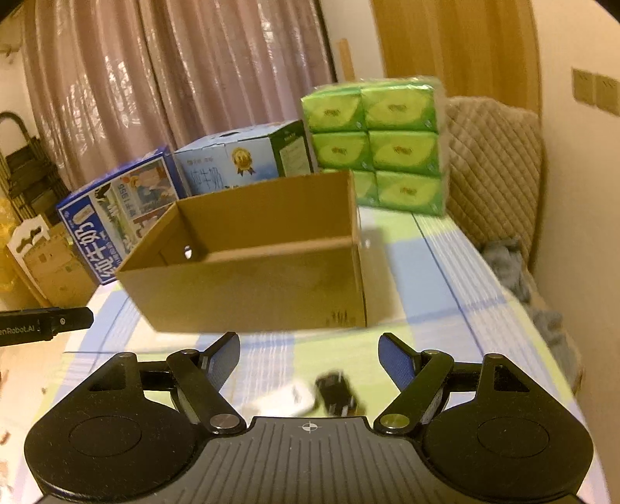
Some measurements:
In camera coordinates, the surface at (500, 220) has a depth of 26.2 inches.
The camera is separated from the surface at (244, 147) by 18.5 inches.
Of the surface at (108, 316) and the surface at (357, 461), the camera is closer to the surface at (357, 461).
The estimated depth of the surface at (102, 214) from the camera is 18.7 inches.
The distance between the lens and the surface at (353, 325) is 13.7 inches.
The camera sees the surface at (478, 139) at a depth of 22.2 inches.
